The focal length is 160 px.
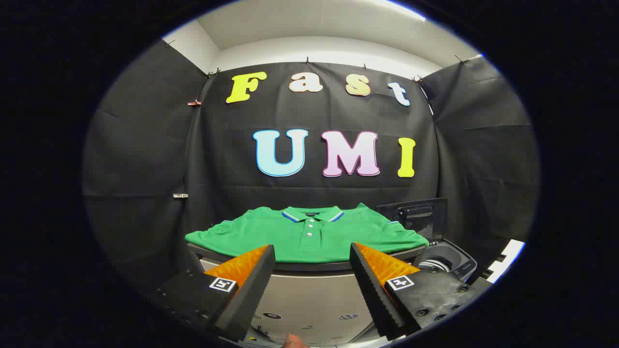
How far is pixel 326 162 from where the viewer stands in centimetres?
91.9

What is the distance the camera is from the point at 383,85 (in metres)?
0.922

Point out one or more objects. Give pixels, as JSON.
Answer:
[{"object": "washing machine", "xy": [447, 261]}, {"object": "table", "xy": [309, 266]}, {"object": "green polo shirt", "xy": [309, 234]}]

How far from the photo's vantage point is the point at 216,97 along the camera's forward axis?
830mm

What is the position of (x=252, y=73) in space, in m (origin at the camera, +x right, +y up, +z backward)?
(-0.453, 0.918, -0.845)

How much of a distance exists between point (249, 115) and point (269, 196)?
59.2 centimetres

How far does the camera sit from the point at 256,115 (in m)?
0.862

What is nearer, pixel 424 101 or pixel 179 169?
pixel 179 169

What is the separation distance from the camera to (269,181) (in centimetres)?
88.2

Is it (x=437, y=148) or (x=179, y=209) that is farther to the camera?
(x=437, y=148)

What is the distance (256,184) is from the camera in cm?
87.4

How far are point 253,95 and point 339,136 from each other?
0.652 m

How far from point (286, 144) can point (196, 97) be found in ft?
2.942

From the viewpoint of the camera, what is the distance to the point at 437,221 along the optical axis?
0.482 metres

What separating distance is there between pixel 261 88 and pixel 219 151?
0.559 m

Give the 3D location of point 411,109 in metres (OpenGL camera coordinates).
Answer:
(0.764, 0.632, -0.939)

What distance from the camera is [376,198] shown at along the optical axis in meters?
0.944
